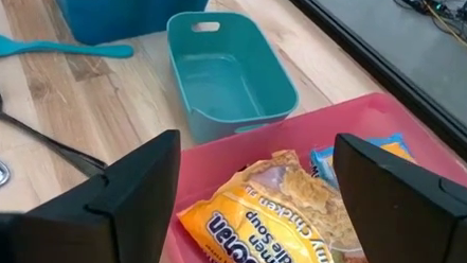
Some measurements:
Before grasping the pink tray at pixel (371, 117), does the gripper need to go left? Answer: No.
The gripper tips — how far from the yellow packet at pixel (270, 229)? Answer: 16.4 centimetres.
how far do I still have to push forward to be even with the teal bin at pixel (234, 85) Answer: 28.1 centimetres.
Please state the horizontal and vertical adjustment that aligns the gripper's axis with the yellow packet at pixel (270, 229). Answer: Right by 2.1 centimetres, then down by 12.8 centimetres.
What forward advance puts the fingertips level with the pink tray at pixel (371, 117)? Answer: 22.3 centimetres.
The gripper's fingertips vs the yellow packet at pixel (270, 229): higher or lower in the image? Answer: Higher.
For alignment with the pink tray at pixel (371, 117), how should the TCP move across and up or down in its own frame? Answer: Right by 13.6 centimetres, then down by 9.6 centimetres.
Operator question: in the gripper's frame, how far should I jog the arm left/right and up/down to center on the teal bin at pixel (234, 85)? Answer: Left by 0.2 centimetres, then down by 8.3 centimetres.
